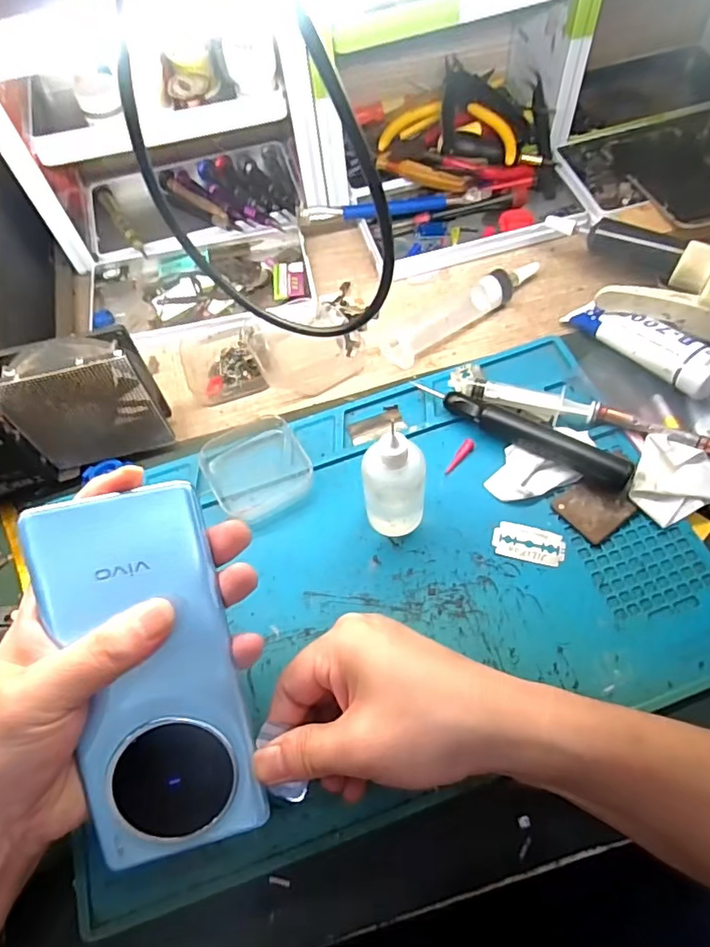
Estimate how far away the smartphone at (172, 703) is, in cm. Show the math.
Edges: (106, 495), (194, 849)
True size across the line of sight ≈ 16.3 cm
Apparent size = √((194 - 106)² + (849 - 495)²) = 365 px
Focal length ≈ 540 px
Distance = focal length · true size / apparent size = 540 · 16.3 / 365 = 24.1 cm
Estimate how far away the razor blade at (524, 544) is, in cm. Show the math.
Edges: (491, 536), (566, 553)
True size across the line of sight ≈ 4.6 cm
Apparent size = √((566 - 491)² + (553 - 536)²) = 77 px
Distance = focal length · true size / apparent size = 540 · 4.6 / 77 = 32.3 cm
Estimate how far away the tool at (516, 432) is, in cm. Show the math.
Edges: (415, 386), (629, 482)
True size across the line of sight ≈ 15.2 cm
Apparent size = √((629 - 415)² + (482 - 386)²) = 235 px
Distance = focal length · true size / apparent size = 540 · 15.2 / 235 = 34.9 cm
